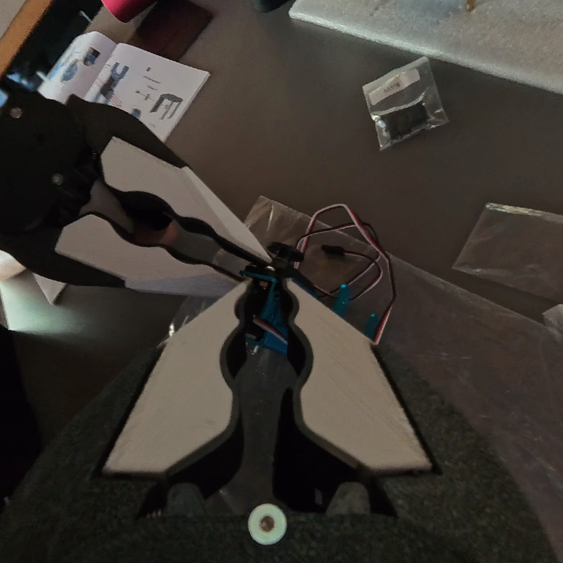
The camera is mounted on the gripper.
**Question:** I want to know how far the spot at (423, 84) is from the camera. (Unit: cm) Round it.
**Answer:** The spot at (423, 84) lies at roughly 22 cm from the camera.

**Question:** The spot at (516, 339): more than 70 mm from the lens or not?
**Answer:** Yep

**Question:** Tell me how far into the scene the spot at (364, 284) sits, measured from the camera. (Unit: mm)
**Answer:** Seen from the camera, the spot at (364, 284) lies at a depth of 194 mm.

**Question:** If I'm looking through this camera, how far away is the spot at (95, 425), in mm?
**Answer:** From where the picture was taken, the spot at (95, 425) is about 67 mm away.

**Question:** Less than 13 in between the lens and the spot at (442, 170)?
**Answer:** Yep

